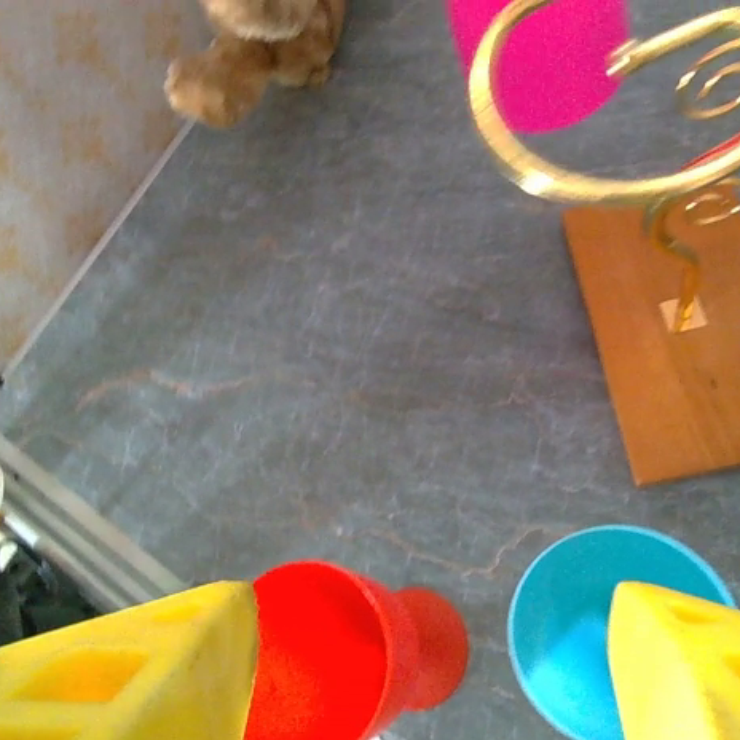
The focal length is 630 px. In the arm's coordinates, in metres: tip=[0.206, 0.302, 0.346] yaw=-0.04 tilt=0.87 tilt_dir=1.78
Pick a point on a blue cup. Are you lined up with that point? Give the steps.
Blue cup: at (558, 614)
Spot straight below the gripper: (569, 623)
Error right in the picture ~ -0.004 m
Error up in the picture ~ 0.004 m
Picture right, in the arm's axes = (cos(yaw), sin(yaw)) = (cos(-0.04), sin(-0.04)) = (0.999, -0.040)
Picture up, in the arm's axes = (-sin(yaw), cos(yaw)) = (0.040, 0.999)
Move = error right * picture right + error up * picture up = -0.004 * (0.999, -0.040) + 0.004 * (0.040, 0.999) = (-0.004, 0.004) m
Goal = tip + move = (0.206, 0.302) + (-0.004, 0.004) = (0.202, 0.306) m
Distance to move = sqrt((-0.004)**2 + 0.004**2) = 0.006 m
Lined up (within 0.02 m)? 0.006 < 0.02, so yes
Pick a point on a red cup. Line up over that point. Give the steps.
Red cup: at (356, 653)
Spot straight below the gripper: (569, 623)
Error right in the picture ~ -0.108 m
Error up in the picture ~ -0.014 m
Picture right, in the arm's axes = (cos(yaw), sin(yaw)) = (cos(-0.04), sin(-0.04)) = (0.999, -0.040)
Picture up, in the arm's axes = (-sin(yaw), cos(yaw)) = (0.040, 0.999)
Move = error right * picture right + error up * picture up = -0.108 * (0.999, -0.040) + (-0.014) * (0.040, 0.999) = (-0.108, -0.010) m
Goal = tip + move = (0.206, 0.302) + (-0.108, -0.010) = (0.098, 0.292) m
Distance to move = sqrt((-0.108)**2 + (-0.010)**2) = 0.108 m
Lined up to begin with (within 0.02 m)? 0.108 >= 0.02, so no
